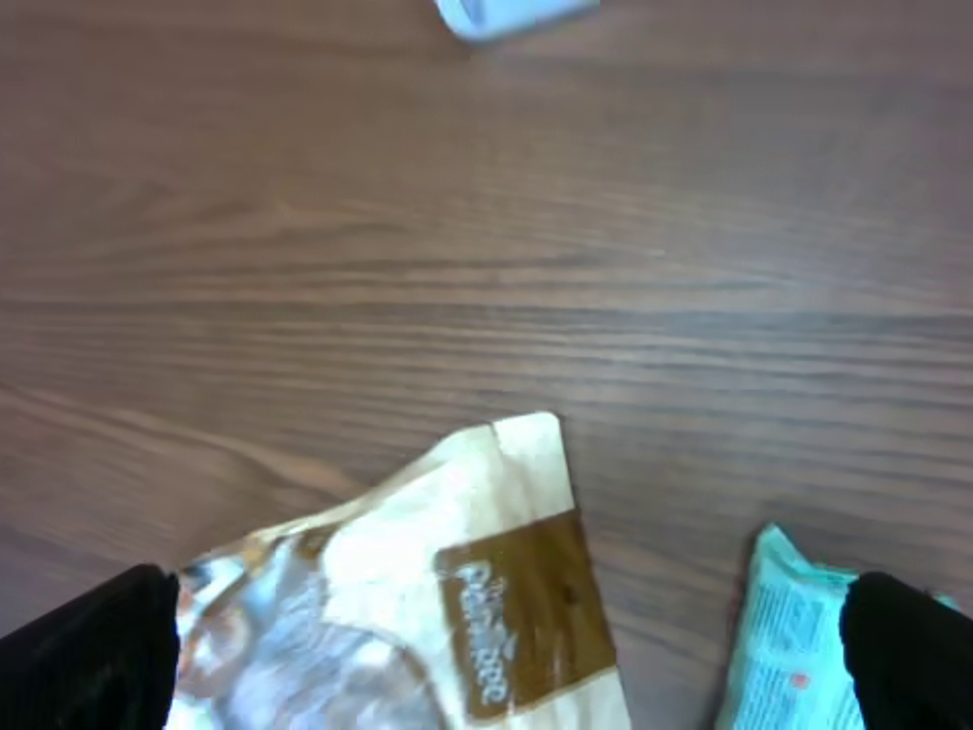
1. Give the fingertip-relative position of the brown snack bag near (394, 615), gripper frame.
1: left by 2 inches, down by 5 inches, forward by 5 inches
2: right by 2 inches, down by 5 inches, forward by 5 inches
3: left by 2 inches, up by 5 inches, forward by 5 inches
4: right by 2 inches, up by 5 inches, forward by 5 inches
1
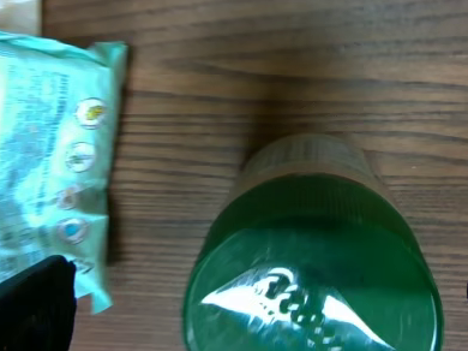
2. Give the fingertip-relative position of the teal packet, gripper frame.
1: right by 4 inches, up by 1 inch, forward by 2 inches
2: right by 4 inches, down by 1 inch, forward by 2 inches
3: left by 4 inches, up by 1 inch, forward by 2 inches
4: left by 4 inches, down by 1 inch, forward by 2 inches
3
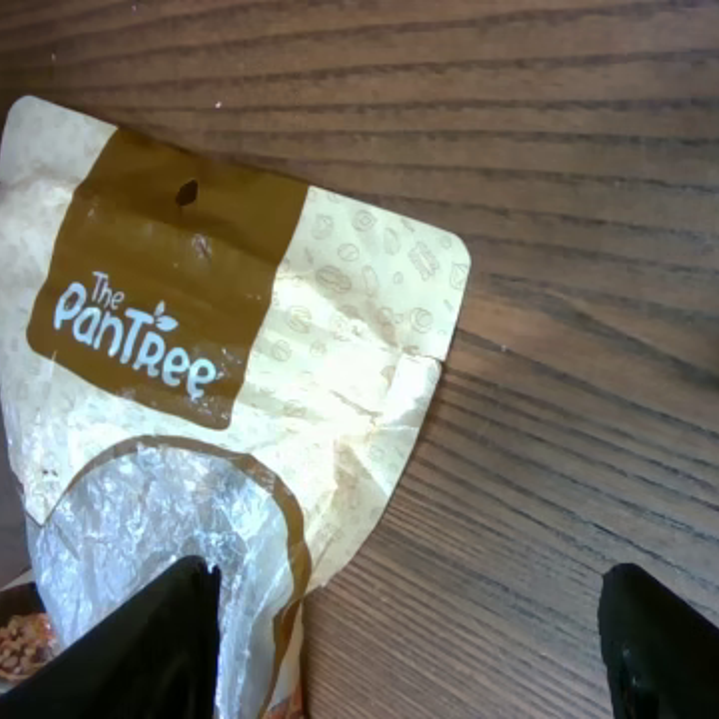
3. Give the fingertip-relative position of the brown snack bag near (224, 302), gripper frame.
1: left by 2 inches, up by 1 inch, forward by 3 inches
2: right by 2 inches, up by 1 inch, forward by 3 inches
1
